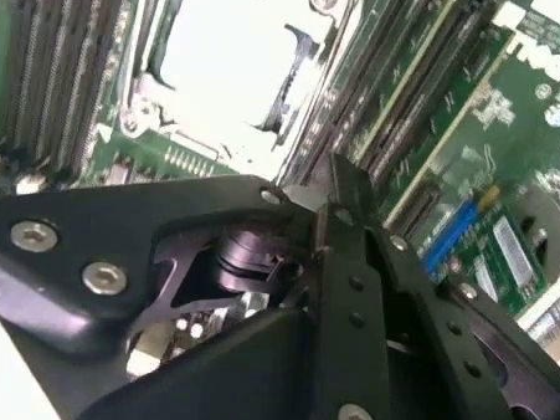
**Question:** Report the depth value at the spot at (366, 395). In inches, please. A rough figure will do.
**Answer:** Somewhere near 3 inches.

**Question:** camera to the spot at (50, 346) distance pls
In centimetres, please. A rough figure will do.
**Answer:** Close to 7 centimetres.

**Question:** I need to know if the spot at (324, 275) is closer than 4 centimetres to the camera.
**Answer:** No.

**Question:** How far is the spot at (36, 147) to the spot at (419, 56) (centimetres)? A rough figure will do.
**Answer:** They're about 16 centimetres apart.

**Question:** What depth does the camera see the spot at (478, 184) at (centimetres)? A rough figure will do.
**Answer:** Depth: 20 centimetres.

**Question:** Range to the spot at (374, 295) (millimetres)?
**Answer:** I'd say 93 millimetres.

